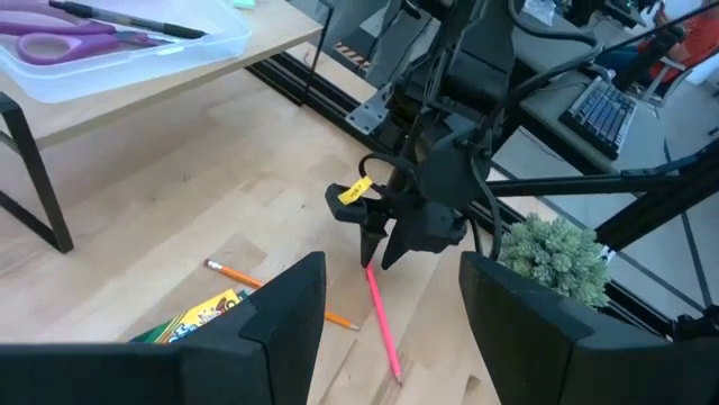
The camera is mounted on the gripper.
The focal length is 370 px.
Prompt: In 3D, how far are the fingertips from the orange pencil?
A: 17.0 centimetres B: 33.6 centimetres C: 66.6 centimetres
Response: B

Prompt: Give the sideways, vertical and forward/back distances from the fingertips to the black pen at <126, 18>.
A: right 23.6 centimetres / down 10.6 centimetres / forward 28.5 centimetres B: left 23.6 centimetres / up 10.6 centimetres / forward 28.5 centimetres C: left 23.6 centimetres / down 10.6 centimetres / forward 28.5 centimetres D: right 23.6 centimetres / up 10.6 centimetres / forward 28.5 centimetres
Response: B

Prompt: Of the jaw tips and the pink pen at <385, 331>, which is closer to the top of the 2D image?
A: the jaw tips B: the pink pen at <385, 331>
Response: A

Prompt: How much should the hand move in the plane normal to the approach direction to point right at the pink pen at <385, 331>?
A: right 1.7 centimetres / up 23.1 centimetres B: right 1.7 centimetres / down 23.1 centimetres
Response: B

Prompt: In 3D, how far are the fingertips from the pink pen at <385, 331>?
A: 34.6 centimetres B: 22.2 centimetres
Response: A

